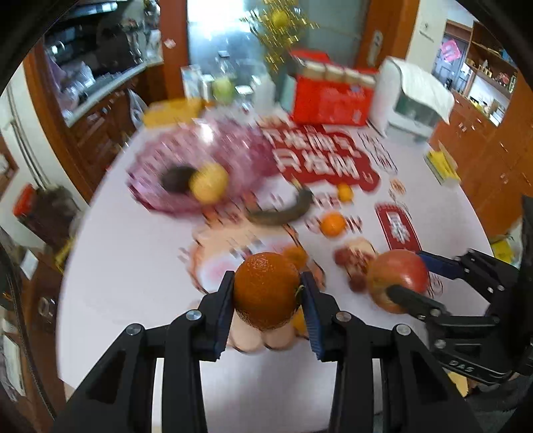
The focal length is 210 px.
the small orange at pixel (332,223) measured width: 45 mm
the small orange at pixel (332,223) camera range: 322 mm
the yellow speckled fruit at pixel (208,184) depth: 314 mm
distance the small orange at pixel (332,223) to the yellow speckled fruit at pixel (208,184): 210 mm
